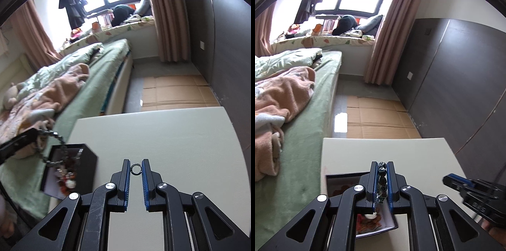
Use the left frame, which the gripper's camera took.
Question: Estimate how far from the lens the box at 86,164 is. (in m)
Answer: 0.217 metres

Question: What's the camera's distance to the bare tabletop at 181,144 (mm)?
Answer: 222 millimetres

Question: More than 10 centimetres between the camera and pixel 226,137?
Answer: yes

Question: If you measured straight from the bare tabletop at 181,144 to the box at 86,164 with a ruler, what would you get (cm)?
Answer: 19.5 centimetres

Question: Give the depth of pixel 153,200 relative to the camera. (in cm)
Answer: 6.5 centimetres

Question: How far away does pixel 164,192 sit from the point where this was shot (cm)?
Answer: 6.8 centimetres

